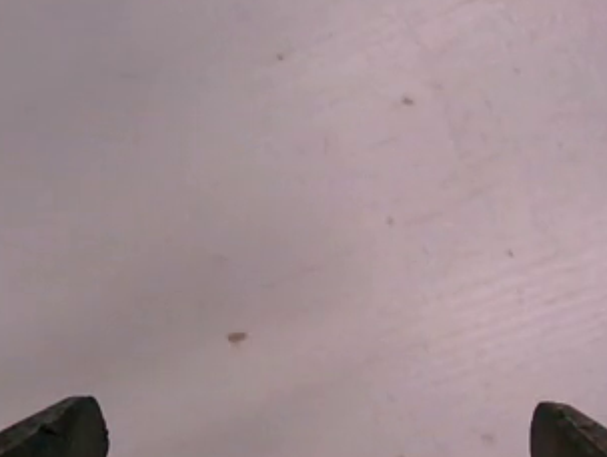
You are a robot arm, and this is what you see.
Question: How much distance separates the camera from the spot at x=353, y=3?
Answer: 28.7 centimeters.

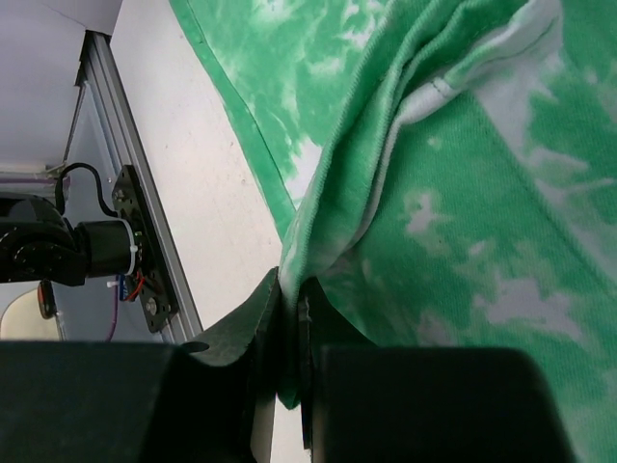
Question: How much distance separates the camera from the spot at x=96, y=100?
Answer: 54.4 centimeters.

